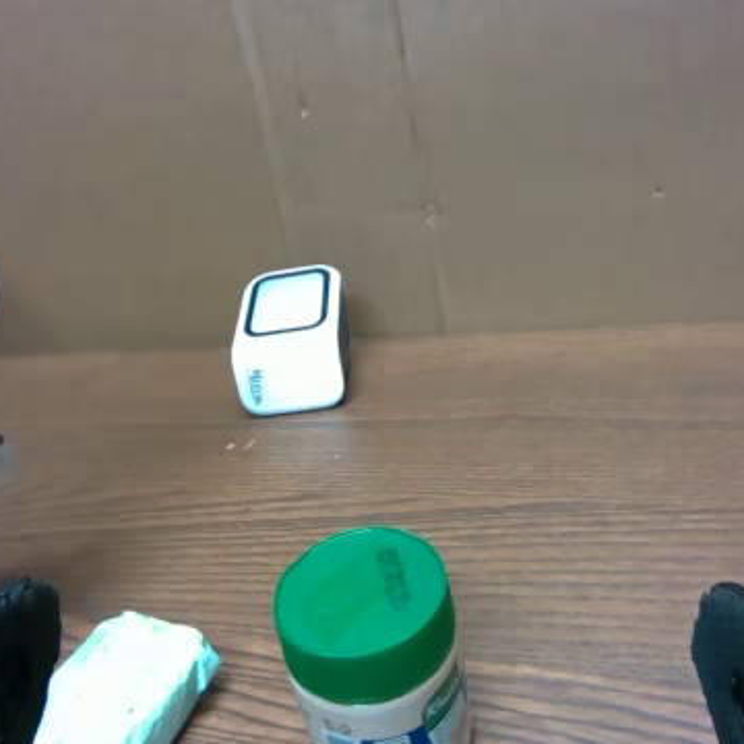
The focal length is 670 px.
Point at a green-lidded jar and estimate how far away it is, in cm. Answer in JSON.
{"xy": [364, 598], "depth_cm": 24.1}
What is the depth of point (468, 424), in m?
0.492
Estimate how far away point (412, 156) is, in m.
0.586
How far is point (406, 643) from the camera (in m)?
0.221
